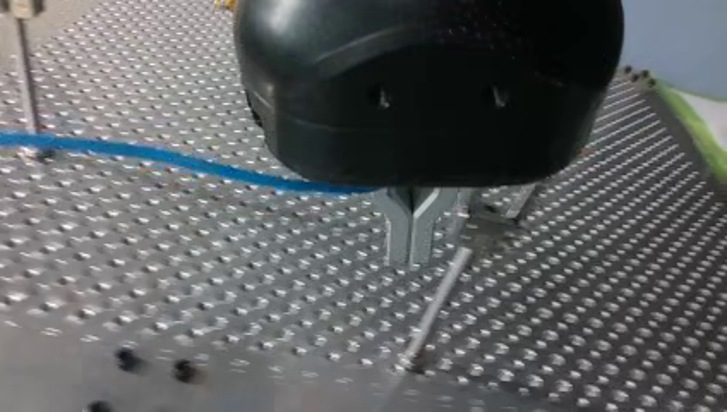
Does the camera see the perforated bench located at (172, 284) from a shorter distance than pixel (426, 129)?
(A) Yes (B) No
(B) No
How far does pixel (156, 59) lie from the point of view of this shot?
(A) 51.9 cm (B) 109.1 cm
(A) 51.9 cm
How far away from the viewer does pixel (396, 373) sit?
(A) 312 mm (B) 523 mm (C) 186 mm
(A) 312 mm
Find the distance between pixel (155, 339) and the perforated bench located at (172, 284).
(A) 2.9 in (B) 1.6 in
(B) 1.6 in
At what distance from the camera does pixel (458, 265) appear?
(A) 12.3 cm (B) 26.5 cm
(B) 26.5 cm
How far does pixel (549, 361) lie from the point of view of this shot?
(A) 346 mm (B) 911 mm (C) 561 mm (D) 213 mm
(A) 346 mm
